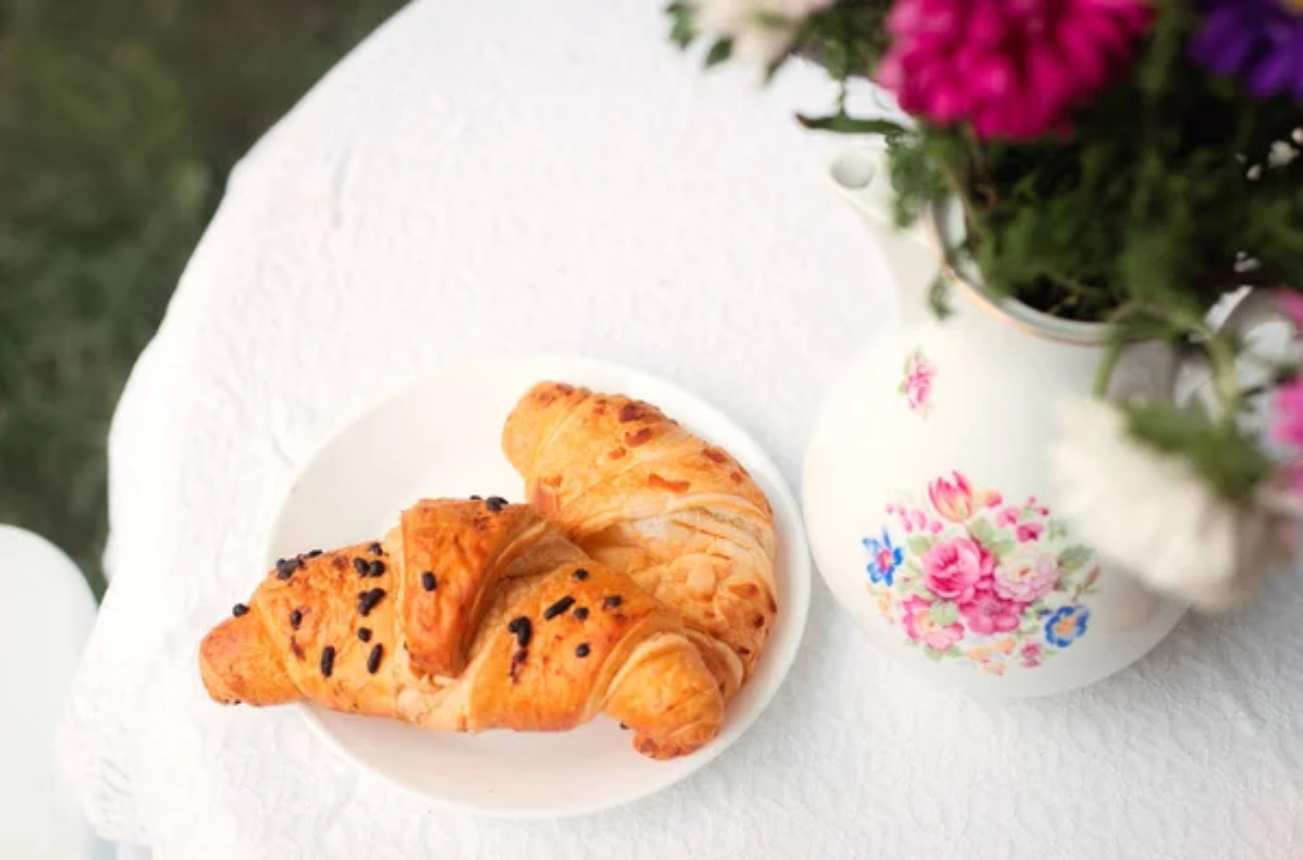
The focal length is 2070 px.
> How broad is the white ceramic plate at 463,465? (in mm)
187 mm
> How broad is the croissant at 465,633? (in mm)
72 mm
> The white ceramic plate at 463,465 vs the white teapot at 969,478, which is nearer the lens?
The white teapot
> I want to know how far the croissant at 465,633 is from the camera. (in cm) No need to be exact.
65 cm
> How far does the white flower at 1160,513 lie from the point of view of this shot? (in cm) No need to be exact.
47 cm
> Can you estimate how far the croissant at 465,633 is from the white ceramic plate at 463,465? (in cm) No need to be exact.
12 cm
